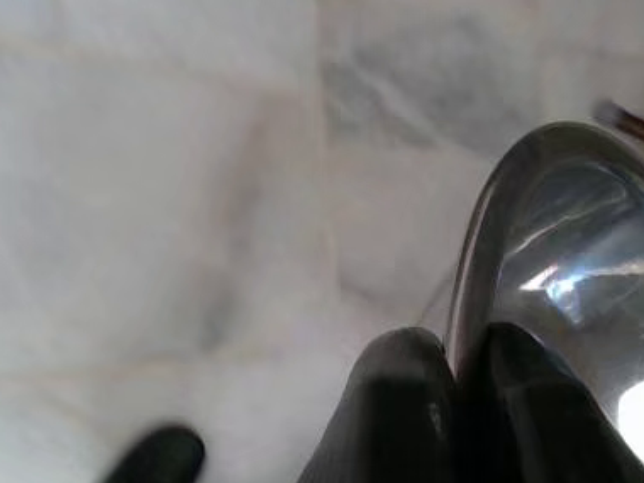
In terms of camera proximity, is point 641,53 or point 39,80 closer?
point 39,80

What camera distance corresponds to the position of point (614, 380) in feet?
0.565

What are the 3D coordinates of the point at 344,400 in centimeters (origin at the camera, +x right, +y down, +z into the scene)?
(0.3, 1.8, 7.5)

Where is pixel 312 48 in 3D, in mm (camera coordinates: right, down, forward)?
(-7, -189, 701)

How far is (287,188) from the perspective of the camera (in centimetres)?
67.9

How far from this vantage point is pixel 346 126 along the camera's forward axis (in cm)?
70.2

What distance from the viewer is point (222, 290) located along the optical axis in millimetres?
655

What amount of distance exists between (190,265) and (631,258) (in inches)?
20.51

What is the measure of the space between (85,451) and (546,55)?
63.7 centimetres

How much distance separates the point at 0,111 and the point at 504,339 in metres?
0.630

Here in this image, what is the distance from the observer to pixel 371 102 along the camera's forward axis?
0.713 m

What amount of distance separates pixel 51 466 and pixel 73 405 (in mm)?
56

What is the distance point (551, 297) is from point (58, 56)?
583 millimetres

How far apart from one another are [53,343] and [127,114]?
0.213m

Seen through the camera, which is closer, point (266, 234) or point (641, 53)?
point (266, 234)

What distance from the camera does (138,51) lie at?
2.162ft

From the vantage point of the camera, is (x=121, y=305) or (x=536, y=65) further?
(x=536, y=65)

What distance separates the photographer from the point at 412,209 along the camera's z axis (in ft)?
2.332

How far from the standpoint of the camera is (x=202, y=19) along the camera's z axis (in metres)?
0.675

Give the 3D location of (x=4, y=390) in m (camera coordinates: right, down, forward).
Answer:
(-0.269, 0.129, 0.608)

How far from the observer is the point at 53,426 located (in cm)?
61.3
